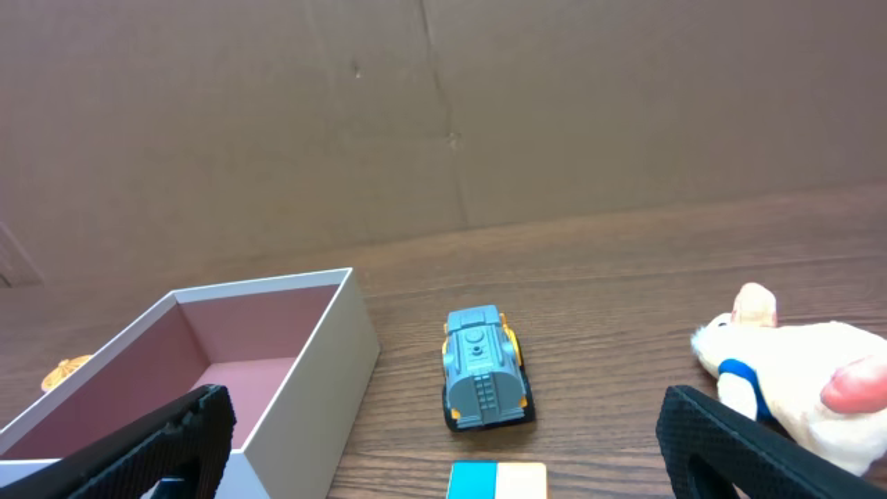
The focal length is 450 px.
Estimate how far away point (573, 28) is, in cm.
50.4
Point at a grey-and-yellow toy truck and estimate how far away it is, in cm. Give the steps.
Location: (484, 366)
Opposite edges: (473, 308), (492, 427)
Apparent size = √((492 - 473)² + (427 - 308)²) = 121 px
Real size ≈ 8.4 cm
Depth = focal length × real size / apparent size = 450 × 8.4 / 121 = 31.2 cm
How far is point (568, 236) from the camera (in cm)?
57.2
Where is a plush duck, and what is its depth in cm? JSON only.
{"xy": [803, 381], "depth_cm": 23.7}
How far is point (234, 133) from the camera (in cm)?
62.6
